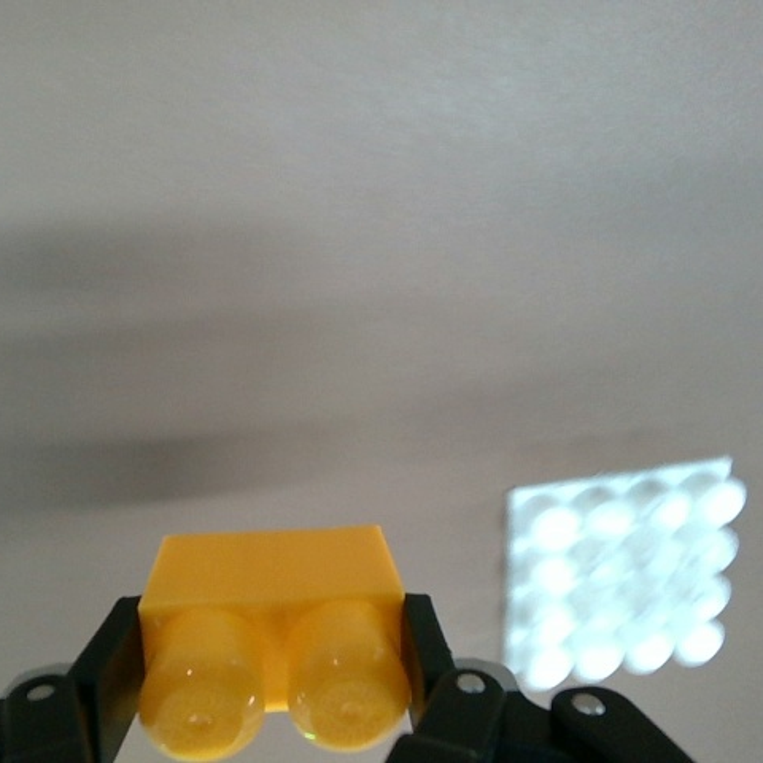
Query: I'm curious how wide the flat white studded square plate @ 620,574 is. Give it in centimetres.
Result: 13.8 cm
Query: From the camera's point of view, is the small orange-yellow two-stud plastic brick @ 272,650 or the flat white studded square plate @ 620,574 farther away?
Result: the flat white studded square plate
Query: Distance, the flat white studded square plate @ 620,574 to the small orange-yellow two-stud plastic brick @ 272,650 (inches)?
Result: 11.2 in
